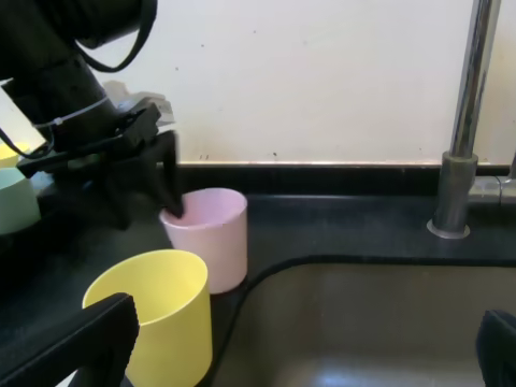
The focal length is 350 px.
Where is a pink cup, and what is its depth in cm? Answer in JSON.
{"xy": [206, 234], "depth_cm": 29.8}
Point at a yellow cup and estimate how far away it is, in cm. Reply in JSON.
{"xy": [161, 275], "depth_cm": 27.0}
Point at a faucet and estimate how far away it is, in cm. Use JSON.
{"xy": [464, 188], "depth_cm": 38.2}
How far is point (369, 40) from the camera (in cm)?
42.6
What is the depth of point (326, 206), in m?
0.475
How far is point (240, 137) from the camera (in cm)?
49.2
